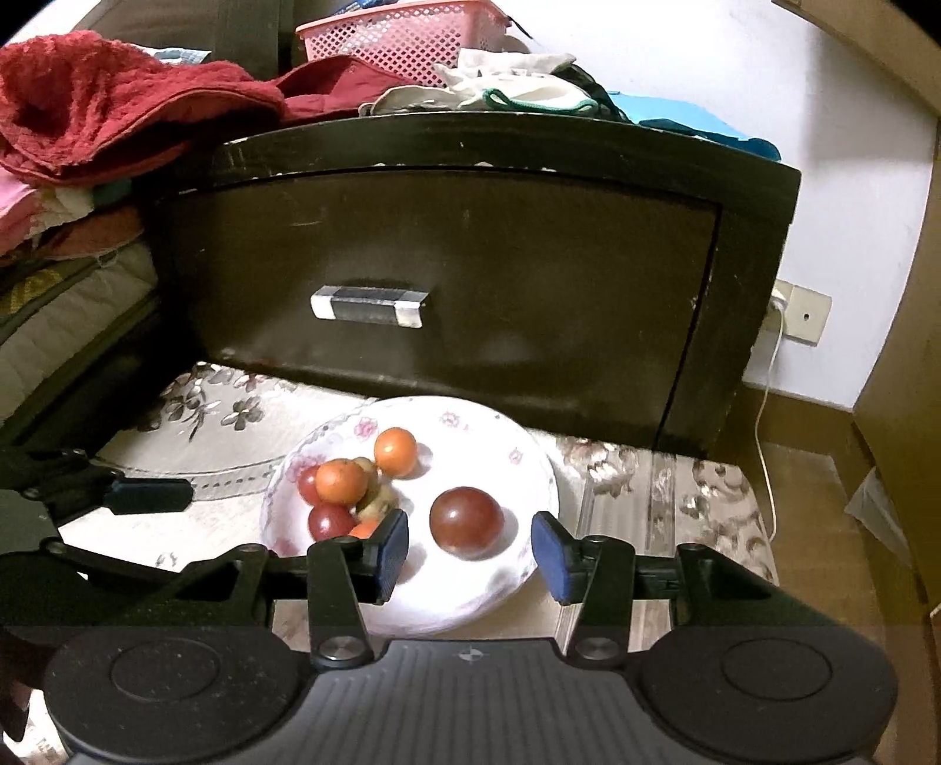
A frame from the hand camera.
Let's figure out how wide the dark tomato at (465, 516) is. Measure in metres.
0.039m

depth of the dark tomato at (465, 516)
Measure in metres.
0.224m

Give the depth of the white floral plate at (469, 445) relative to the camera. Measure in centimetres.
30.2cm

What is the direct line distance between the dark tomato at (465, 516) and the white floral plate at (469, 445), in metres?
0.084m

